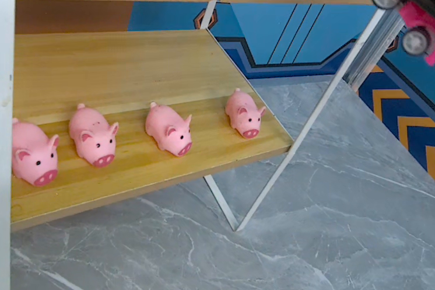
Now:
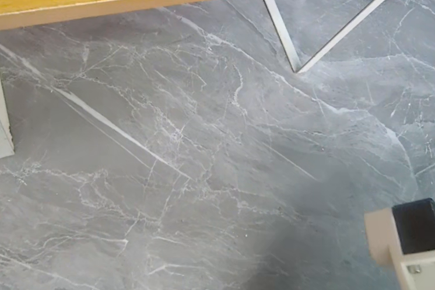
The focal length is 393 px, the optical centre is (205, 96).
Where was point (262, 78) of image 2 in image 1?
[208, 239]
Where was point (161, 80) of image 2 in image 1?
[128, 252]
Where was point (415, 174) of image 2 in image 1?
out of view
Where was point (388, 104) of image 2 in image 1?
[311, 247]
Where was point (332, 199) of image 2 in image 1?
out of view
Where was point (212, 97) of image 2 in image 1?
[170, 261]
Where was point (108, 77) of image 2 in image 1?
[85, 255]
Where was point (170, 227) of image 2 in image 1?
out of view
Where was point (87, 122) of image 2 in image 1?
out of view
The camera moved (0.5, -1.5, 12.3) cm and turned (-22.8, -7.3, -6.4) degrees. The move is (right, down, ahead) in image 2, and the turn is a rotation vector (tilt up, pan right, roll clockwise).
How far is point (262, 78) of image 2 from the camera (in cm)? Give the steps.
Match in image 1: (208, 239)
Lens distortion: small, but non-square pixels can throw off triangulation
Depth by eye ≈ 39.6 cm
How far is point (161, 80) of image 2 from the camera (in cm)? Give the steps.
Match in image 1: (128, 252)
Lens distortion: small, but non-square pixels can throw off triangulation
Depth by eye ≈ 36.2 cm
